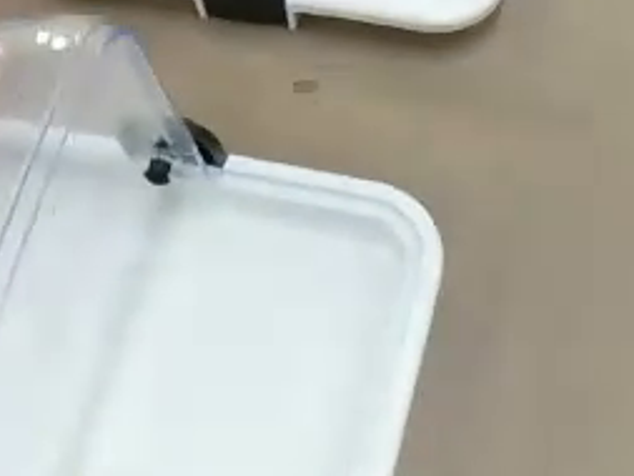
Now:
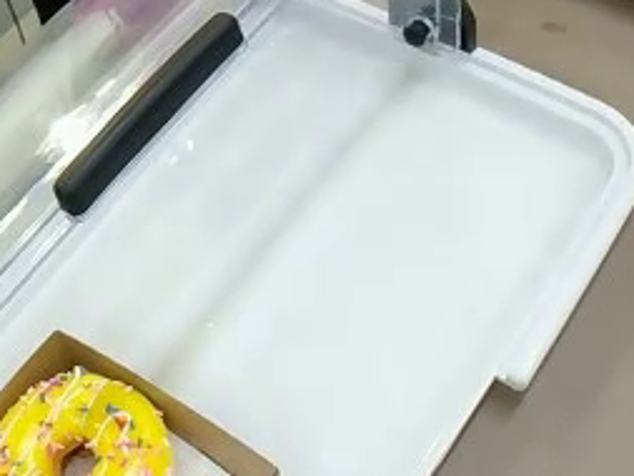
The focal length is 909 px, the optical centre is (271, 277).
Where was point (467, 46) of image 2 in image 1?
[215, 161]
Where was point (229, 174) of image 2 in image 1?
[19, 377]
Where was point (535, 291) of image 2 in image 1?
[359, 416]
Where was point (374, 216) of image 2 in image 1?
[175, 383]
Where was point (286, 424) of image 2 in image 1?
out of view
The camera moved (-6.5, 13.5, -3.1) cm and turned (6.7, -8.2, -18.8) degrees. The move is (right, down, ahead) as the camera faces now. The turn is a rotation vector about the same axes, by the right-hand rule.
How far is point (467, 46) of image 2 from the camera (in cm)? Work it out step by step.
Match in image 1: (215, 161)
Lens distortion: too large to triangulate
Depth by eye ≈ 51.5 cm
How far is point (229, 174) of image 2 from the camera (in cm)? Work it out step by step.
Match in image 1: (19, 377)
Lens distortion: too large to triangulate
Depth by eye ≈ 52.5 cm
